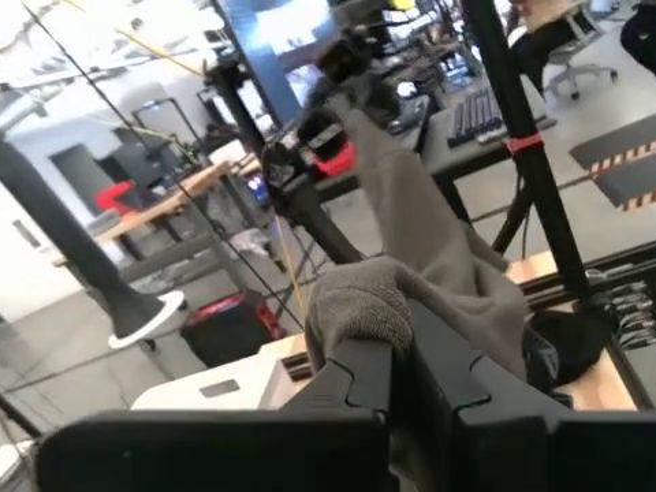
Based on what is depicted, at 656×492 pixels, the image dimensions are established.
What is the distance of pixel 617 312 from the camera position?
729 millimetres

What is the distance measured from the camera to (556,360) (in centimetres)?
67.4

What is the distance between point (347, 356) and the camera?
76 mm

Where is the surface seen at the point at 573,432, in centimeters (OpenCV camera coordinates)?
(2.0, 1.5, 3.4)

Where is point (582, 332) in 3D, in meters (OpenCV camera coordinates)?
(0.418, 0.142, 0.699)

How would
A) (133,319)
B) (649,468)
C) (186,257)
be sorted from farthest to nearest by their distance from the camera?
(186,257) → (133,319) → (649,468)

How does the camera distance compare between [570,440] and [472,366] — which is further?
[472,366]

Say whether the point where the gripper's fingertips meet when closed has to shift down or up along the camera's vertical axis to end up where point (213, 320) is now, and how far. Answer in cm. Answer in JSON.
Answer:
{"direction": "down", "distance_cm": 43.5}

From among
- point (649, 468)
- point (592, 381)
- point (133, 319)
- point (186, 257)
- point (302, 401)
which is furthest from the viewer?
point (186, 257)

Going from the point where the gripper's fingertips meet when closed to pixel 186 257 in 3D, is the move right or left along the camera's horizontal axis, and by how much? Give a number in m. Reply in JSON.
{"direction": "left", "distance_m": 1.004}

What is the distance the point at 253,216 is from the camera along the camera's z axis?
3.755 meters

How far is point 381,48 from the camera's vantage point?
1.799 ft

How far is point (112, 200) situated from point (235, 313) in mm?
1529

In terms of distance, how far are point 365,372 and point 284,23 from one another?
127.4cm

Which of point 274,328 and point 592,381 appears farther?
point 274,328

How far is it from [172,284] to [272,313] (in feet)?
2.900

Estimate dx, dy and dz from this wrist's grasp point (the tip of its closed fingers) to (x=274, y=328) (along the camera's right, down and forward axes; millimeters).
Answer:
(-348, 494, 2662)

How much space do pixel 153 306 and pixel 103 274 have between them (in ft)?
0.970

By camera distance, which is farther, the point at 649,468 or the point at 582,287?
the point at 582,287

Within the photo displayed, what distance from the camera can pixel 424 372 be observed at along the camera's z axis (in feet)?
0.239

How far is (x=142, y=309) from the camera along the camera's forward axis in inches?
88.16

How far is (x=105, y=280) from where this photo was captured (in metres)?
2.137

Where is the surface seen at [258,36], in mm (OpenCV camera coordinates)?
(-171, -523, 1115)

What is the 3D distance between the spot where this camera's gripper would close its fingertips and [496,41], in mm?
642

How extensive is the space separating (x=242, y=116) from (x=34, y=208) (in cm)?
118.7

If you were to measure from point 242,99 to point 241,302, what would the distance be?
63.85 inches

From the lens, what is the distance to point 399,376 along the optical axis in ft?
0.285
